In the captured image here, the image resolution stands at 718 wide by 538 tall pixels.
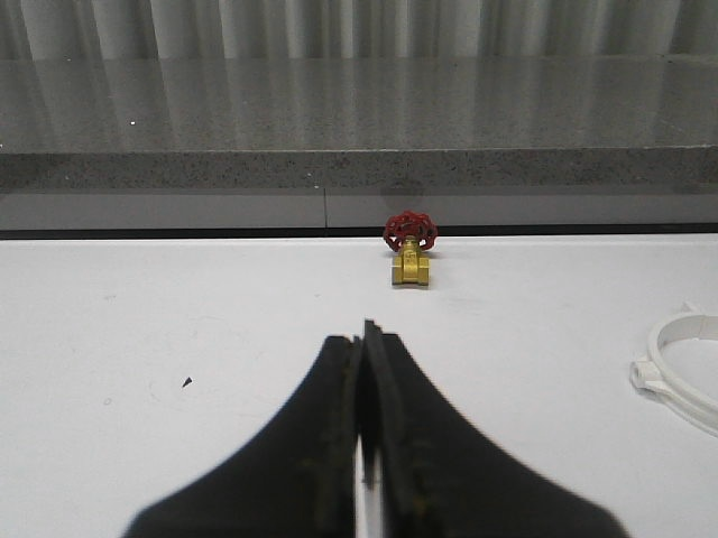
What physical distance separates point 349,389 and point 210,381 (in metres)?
0.319

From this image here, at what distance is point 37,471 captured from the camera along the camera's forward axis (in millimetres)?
324

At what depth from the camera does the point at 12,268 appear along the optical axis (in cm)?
55.2

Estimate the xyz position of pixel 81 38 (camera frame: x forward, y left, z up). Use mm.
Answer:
(1089, 547, 404)

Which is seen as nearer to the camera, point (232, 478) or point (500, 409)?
point (232, 478)

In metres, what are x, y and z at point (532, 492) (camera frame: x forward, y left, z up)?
(0.065, -0.020, -0.029)

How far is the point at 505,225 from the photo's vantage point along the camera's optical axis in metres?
0.593

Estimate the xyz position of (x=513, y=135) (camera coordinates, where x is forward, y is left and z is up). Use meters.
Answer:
(0.579, -0.161, 0.115)

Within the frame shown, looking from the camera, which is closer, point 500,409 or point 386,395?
point 386,395

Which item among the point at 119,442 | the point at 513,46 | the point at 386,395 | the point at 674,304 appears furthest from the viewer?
the point at 513,46

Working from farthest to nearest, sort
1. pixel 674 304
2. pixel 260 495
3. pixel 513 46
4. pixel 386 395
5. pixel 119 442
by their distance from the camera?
pixel 513 46
pixel 674 304
pixel 119 442
pixel 386 395
pixel 260 495

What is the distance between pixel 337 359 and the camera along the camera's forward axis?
0.361 ft

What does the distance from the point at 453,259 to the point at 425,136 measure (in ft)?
0.454

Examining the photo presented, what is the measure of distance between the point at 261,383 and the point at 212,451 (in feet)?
0.205

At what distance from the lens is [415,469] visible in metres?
0.069

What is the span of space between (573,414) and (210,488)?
1.105 ft

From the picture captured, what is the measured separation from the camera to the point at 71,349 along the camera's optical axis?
0.430 metres

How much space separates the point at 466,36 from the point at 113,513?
93.6 cm

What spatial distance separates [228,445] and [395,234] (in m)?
0.273

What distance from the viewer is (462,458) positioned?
0.073m

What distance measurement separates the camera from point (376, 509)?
0.085 metres

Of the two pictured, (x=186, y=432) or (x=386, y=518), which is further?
(x=186, y=432)

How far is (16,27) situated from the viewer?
1081mm
